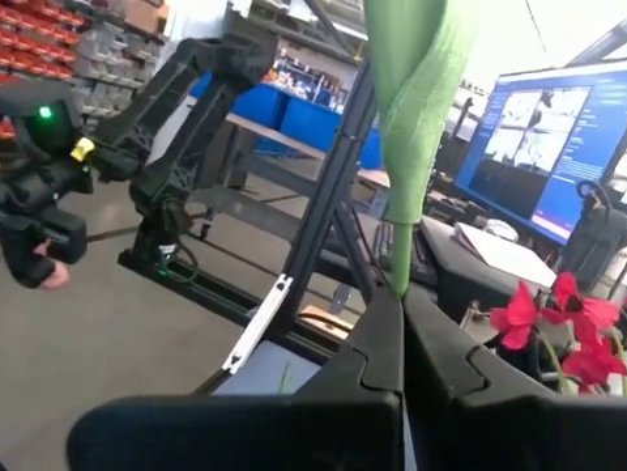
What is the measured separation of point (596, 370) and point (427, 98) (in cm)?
15.2

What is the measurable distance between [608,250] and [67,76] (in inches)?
154.55

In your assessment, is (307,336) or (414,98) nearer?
(414,98)

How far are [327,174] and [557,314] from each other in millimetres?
434

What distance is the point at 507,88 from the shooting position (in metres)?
1.275

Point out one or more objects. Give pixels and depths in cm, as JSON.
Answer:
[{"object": "green flower stem", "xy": [402, 246], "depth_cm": 10.0}, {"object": "long leaf", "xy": [412, 79], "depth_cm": 9.0}]

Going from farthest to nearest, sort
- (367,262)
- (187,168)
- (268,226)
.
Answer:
(268,226) > (187,168) > (367,262)

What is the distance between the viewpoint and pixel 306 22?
4.658 meters

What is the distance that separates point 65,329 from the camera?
6.242 feet

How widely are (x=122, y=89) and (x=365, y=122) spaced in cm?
394.1

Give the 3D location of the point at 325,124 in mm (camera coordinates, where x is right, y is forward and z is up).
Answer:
(69, 2159, 563)

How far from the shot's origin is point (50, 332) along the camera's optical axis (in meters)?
1.855

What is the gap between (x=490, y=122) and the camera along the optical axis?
1.326 meters

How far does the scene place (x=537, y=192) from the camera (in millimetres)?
960

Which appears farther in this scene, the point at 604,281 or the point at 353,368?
the point at 604,281

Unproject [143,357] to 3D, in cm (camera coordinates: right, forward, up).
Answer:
(-72.3, 188.5, -52.4)

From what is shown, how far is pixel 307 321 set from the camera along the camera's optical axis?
2.357 ft

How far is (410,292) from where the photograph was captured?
100 millimetres
